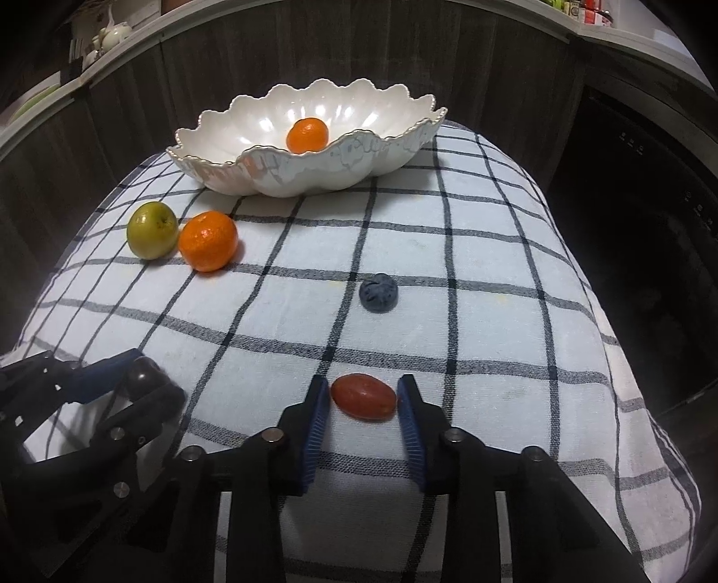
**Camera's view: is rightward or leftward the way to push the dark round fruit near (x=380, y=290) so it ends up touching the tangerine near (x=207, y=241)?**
Leftward

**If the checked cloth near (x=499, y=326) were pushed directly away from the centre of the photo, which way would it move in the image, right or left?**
Right

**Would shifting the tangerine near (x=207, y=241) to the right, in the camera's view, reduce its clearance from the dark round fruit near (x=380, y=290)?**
Yes

